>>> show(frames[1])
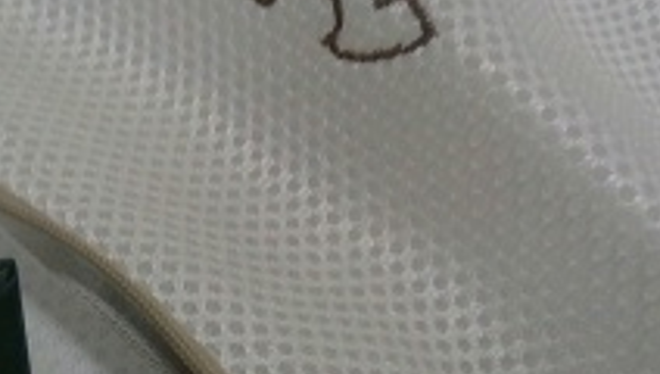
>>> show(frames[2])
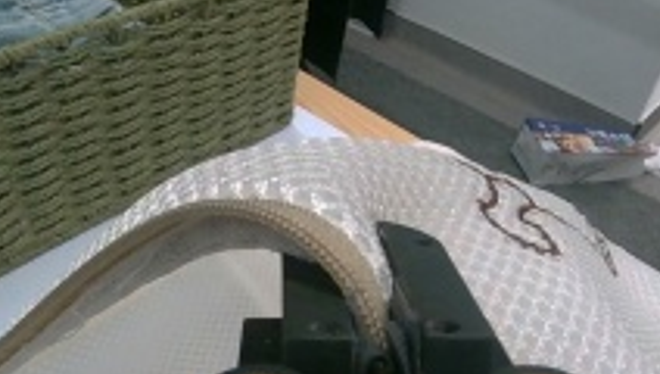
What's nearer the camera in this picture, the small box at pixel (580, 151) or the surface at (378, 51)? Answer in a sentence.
The small box at pixel (580, 151) is closest.
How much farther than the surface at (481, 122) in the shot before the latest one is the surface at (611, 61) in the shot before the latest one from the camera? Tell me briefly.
Just about 0.035 m.
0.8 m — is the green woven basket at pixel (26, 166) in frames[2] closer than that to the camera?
yes
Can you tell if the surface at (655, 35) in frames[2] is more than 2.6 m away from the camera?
no
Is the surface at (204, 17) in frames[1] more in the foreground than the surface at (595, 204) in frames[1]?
no
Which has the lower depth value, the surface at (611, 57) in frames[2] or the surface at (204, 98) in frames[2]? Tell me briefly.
the surface at (204, 98) in frames[2]
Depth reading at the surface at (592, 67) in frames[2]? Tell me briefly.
Close to 1.624 m.
